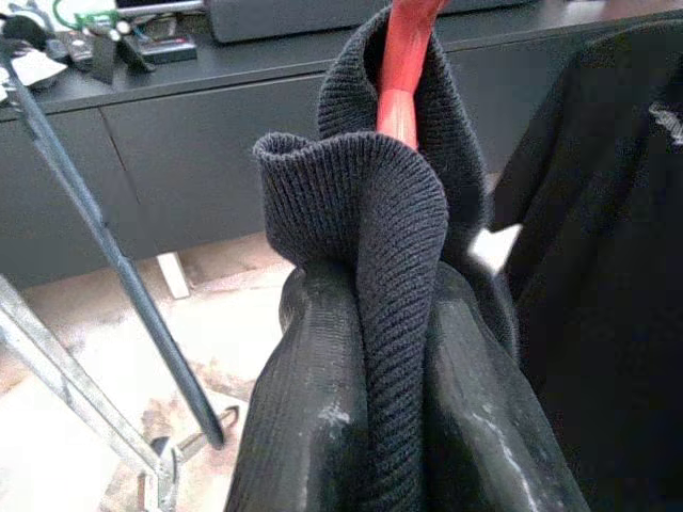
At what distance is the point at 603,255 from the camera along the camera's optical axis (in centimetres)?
38.7

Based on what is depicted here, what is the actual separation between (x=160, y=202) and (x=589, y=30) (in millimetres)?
935

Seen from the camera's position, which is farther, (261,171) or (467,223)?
(467,223)

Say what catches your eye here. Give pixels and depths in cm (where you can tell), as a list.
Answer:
- red hanger [400,74]
- black garment [372,321]: 6.4 cm

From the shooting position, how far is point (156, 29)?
33.69 inches

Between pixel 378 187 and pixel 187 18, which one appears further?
pixel 187 18

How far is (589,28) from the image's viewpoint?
35.13 inches

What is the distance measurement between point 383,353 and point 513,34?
0.955 metres

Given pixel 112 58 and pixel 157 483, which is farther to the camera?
pixel 112 58

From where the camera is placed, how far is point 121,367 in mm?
942

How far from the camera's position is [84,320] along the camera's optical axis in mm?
1032

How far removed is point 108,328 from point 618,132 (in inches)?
41.64

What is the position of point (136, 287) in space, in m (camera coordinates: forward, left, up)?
(0.216, 0.104, -0.014)

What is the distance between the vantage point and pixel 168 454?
0.512m

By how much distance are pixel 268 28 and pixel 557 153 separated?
630 millimetres

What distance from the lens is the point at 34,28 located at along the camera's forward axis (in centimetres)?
77.3

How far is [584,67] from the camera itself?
401 mm

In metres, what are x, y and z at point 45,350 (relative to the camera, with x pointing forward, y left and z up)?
(0.381, 0.264, -0.081)
